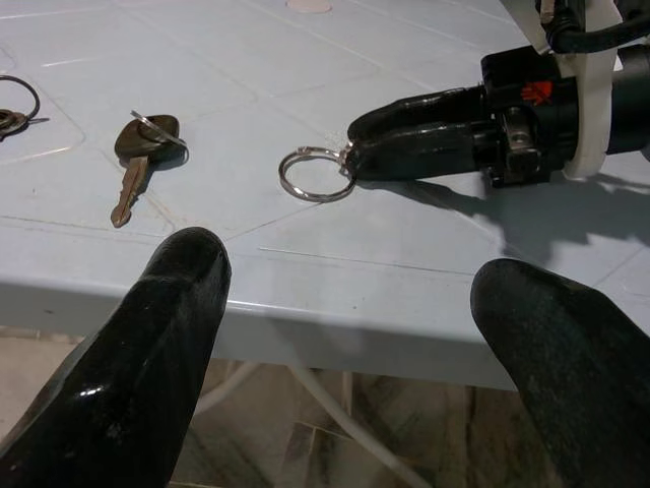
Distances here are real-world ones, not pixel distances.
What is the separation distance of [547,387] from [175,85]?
29.1 centimetres

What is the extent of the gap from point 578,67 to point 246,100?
0.639 feet

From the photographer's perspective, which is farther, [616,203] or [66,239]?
[616,203]

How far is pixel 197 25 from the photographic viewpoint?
37.4 centimetres

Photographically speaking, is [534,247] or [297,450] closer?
[534,247]

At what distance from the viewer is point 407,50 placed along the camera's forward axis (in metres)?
0.370

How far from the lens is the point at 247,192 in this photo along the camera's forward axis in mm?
212

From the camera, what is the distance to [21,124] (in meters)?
0.236

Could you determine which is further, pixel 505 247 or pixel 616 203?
pixel 616 203

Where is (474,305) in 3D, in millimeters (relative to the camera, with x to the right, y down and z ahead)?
(37, 16, 106)

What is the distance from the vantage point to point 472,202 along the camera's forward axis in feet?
0.716

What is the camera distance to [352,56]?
13.79 inches

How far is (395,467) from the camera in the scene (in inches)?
30.35

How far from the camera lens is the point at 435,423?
867 mm

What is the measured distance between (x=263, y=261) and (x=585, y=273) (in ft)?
0.476

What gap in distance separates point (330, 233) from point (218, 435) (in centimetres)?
77.9

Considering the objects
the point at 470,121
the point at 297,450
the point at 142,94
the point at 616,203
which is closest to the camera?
the point at 470,121

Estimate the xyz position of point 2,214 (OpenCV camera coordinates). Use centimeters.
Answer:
(-15.0, -1.3, 18.9)

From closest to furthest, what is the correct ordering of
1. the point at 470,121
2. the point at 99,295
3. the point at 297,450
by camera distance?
the point at 99,295
the point at 470,121
the point at 297,450

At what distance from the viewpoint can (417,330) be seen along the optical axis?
163 mm

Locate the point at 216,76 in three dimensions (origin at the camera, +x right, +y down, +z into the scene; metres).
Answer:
(-0.083, -0.121, 0.302)

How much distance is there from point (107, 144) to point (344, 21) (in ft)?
0.928

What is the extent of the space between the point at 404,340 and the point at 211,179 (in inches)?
5.05
